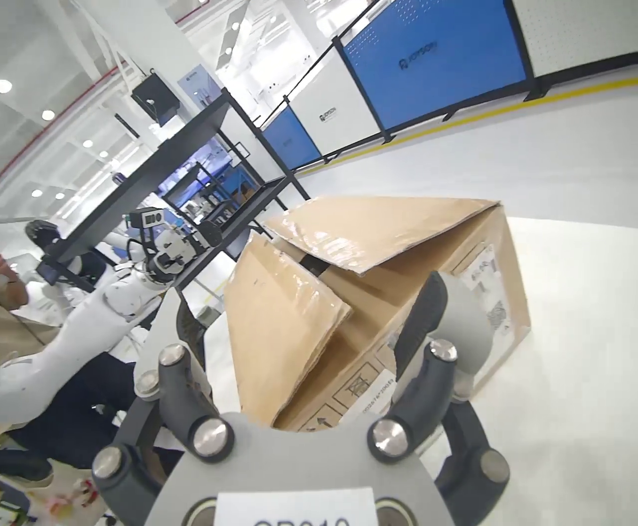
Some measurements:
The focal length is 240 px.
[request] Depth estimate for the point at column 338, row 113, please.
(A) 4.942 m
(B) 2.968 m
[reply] B
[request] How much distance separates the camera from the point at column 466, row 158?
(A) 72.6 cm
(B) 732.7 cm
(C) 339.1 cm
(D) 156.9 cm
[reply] D
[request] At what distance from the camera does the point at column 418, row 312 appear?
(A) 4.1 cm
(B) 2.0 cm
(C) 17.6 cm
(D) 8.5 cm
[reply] D
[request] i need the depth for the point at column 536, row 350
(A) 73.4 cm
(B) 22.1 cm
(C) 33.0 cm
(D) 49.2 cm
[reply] B
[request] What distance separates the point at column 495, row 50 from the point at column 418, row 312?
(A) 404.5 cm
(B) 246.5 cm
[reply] B
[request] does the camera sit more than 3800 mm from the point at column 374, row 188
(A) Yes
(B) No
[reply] B
